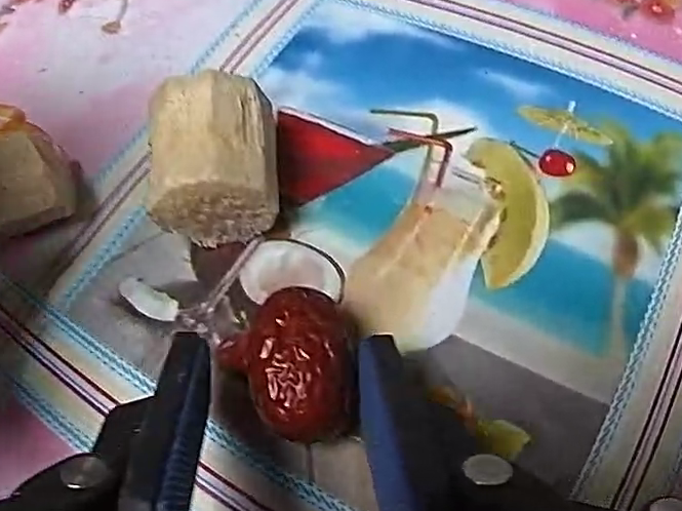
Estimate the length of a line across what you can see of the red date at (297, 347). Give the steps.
Physical size ≈ 3.2 cm
Edges: (280, 289), (326, 439)
Size in pixels = √((326 − 280)² + (439 − 289)²) = 157 px
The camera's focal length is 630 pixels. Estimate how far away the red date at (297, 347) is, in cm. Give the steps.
Distance from the camera = focal length × physical size ÷ size in pixels = 630 × 3.2 ÷ 157 = 12.8 cm
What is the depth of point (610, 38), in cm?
17.0
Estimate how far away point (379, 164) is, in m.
0.162
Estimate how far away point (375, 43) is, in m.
0.186
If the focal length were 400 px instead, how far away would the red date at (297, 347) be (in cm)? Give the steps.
Distance from the camera = focal length × physical size ÷ size in pixels = 400 × 3.2 ÷ 157 = 8.2 cm
